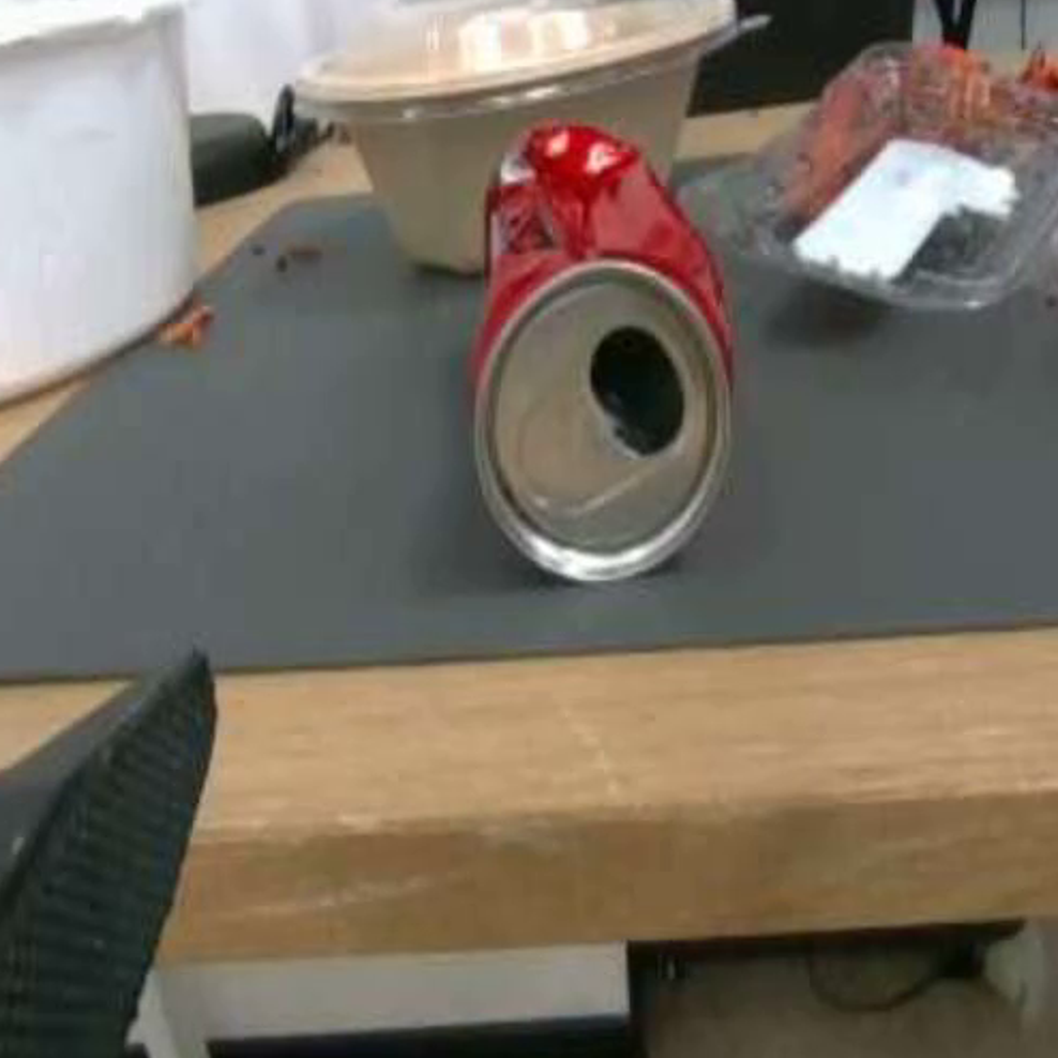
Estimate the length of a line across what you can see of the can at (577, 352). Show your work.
Actual size: about 5.1 cm
Edge pixels: (474, 348), (731, 359)
Size in pixels = sqrt((731 - 474)^2 + (359 - 348)^2) = 257 px
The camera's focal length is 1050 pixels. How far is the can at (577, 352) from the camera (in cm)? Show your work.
Distance = focal length * actual size / size in pixels = 1050 * 5.1 / 257 = 20.8 cm
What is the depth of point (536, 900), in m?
0.180
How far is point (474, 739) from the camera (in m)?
0.192
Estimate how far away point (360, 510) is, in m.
0.270
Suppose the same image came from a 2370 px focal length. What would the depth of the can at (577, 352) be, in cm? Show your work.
Distance = focal length * actual size / size in pixels = 2370 * 5.1 / 257 = 47.0 cm
